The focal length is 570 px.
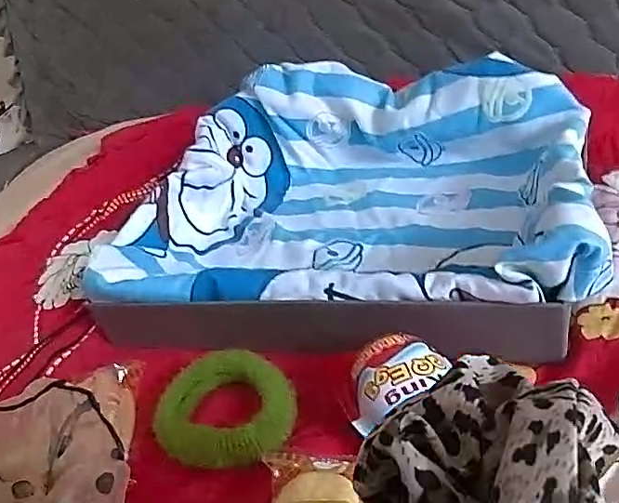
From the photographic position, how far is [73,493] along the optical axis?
17.3 cm

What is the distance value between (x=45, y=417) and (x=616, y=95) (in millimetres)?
513

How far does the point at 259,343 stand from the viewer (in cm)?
32.3

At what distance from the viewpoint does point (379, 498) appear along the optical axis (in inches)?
3.85

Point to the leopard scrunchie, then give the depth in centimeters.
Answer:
(495, 496), 8.4 centimeters

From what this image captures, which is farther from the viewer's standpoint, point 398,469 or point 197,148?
point 197,148

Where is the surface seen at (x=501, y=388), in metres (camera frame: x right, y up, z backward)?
(0.037, -0.026, -0.104)

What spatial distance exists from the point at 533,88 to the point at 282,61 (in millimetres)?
429

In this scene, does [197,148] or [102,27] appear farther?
[102,27]

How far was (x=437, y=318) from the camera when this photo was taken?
0.264 meters

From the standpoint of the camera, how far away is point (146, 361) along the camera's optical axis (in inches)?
14.18

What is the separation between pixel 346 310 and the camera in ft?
0.930

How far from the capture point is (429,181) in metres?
0.425

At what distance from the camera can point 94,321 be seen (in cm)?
41.1

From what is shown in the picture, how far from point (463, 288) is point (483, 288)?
0.010 meters

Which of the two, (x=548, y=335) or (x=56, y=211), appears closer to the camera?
(x=548, y=335)

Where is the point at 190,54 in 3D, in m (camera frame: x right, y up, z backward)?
(-0.178, 0.283, -0.769)

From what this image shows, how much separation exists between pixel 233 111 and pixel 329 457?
0.348 m
